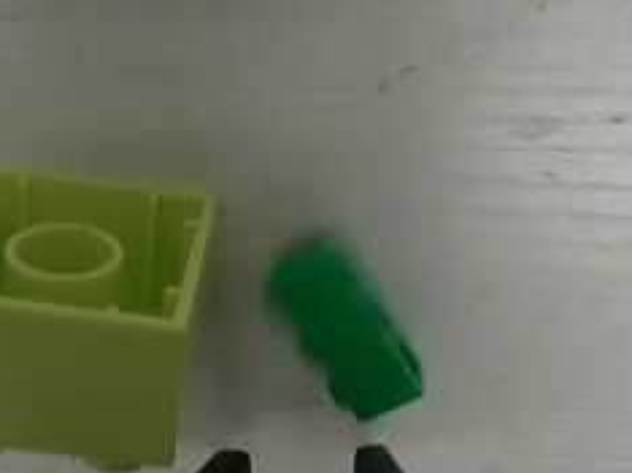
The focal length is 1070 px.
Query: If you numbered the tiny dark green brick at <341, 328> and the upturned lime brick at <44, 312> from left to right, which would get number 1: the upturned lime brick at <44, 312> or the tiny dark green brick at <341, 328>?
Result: the upturned lime brick
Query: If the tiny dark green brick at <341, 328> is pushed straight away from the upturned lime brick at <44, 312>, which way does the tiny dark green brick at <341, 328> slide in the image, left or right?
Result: right
